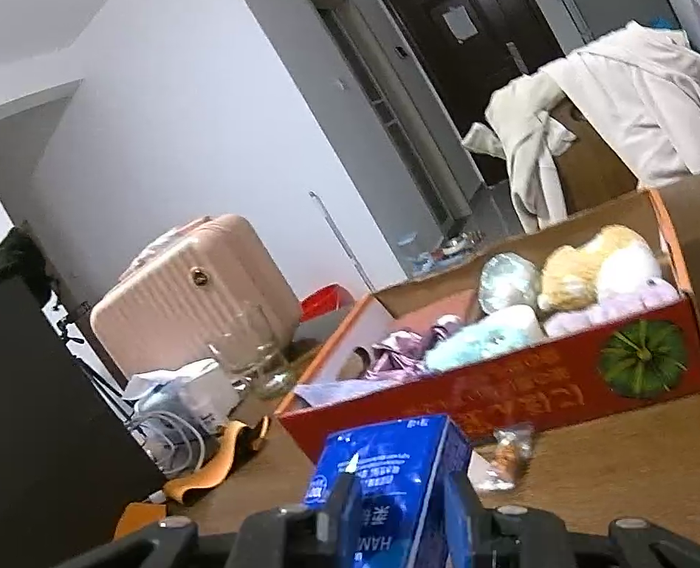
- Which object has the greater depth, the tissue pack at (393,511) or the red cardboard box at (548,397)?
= red cardboard box
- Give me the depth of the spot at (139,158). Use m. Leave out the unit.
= 3.41
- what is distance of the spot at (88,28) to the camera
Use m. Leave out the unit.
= 3.11
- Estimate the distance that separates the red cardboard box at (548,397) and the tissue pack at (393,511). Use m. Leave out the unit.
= 0.23
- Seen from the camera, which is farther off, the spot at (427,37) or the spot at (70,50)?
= spot at (427,37)
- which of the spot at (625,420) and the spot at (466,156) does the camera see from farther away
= spot at (466,156)
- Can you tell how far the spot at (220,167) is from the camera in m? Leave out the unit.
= 3.22
